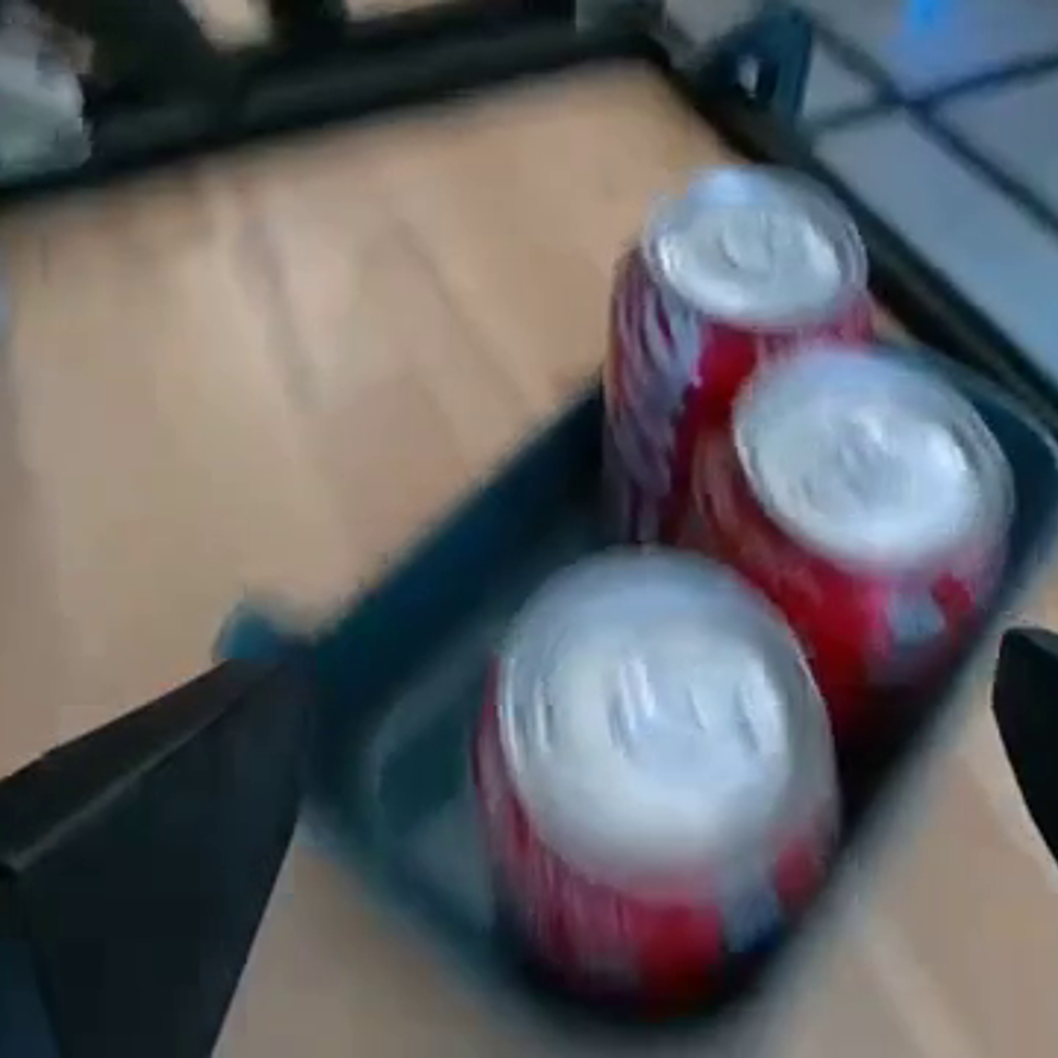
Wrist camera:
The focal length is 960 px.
Someone directly in front of the camera, looking back at it, wants to face the red Coca-Cola can at pixel x=742, y=277. Should they turn left or right? left
With pixel x increasing to the right, is the image centre's x minus the red Coca-Cola can at pixel x=742, y=277's x-coordinate negative or positive? negative
